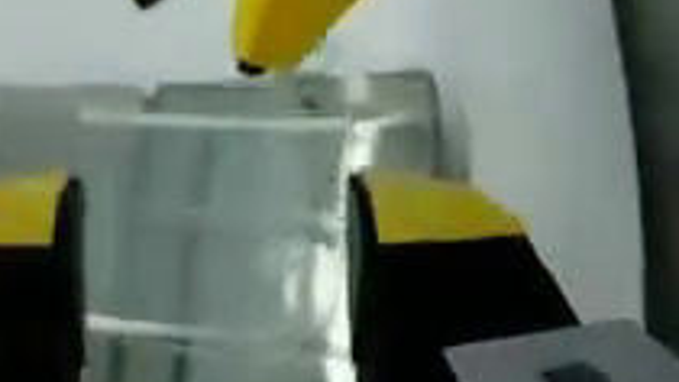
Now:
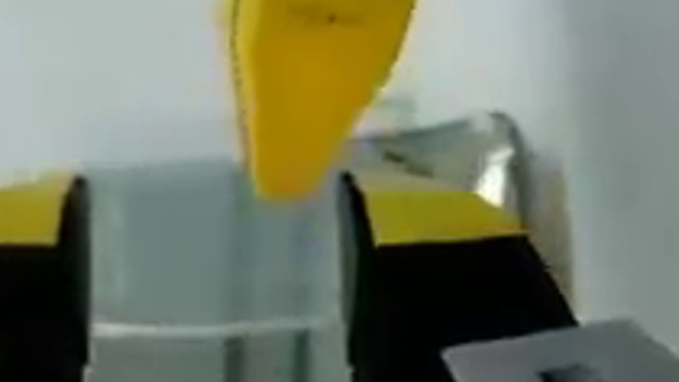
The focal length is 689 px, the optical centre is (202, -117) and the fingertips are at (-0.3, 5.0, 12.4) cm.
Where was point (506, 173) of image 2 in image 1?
[425, 125]
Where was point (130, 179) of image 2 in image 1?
[27, 102]
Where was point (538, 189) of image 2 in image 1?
[451, 150]
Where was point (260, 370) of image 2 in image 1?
[142, 305]
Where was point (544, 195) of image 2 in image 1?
[456, 157]
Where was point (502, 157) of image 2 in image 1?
[423, 109]
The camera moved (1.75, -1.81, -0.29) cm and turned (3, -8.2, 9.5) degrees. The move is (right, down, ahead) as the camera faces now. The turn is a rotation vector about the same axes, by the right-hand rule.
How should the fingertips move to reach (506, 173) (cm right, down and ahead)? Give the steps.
Match in image 1: (425, 125)
Lens distortion: too large to triangulate
Depth: about 20.9 cm
Right of the camera: about 10.6 cm
Down from the camera: about 10.2 cm
From the fingertips = (right, down, depth) - fingertips = (10.6, 10.2, 20.9) - (-0.3, 5.0, 12.4) = (10.9, 5.2, 8.5) cm
If I closed now, would that point be between the fingertips? no
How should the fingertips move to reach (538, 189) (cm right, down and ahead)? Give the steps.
Match in image 1: (451, 150)
Lens distortion: too large to triangulate
Depth: about 23.6 cm
Right of the camera: about 13.7 cm
Down from the camera: about 12.5 cm
From the fingertips = (right, down, depth) - fingertips = (13.7, 12.5, 23.6) - (-0.3, 5.0, 12.4) = (14.0, 7.5, 11.2) cm
If I closed now, would that point be between the fingertips? no
